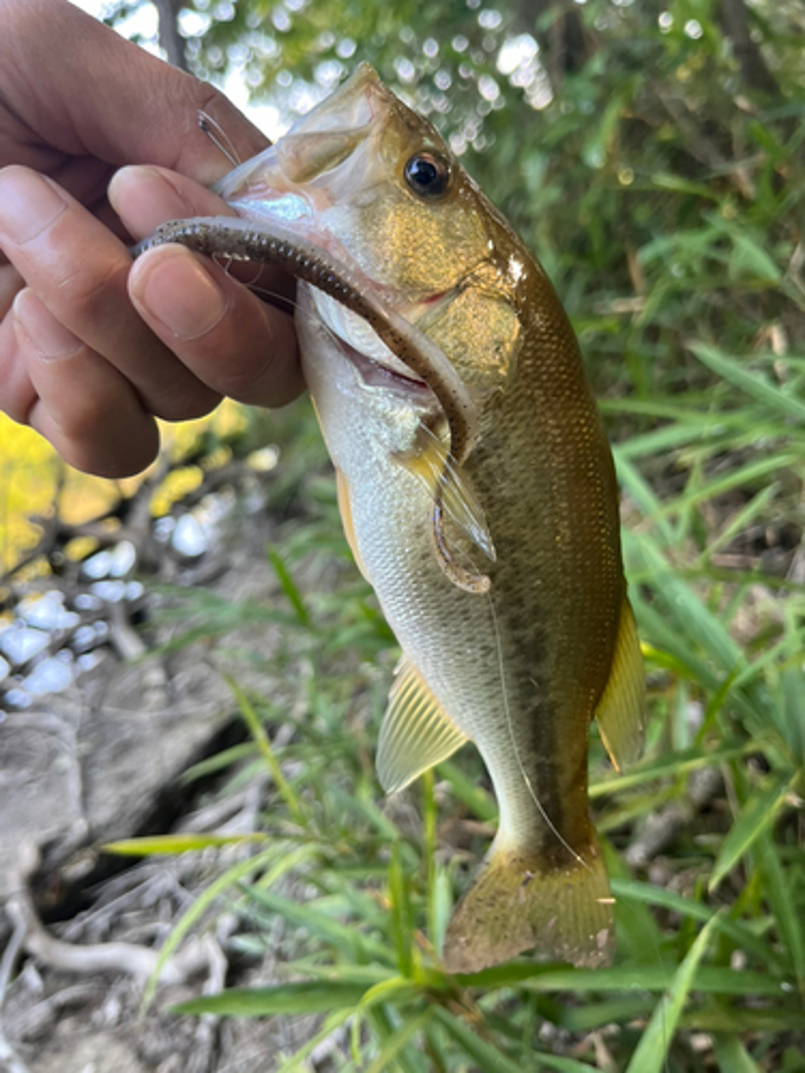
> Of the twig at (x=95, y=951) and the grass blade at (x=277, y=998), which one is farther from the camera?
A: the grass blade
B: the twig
B
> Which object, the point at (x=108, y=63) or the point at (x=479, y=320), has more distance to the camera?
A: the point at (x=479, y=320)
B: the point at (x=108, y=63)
B
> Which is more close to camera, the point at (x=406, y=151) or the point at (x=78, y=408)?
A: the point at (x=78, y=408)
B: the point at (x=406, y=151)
B
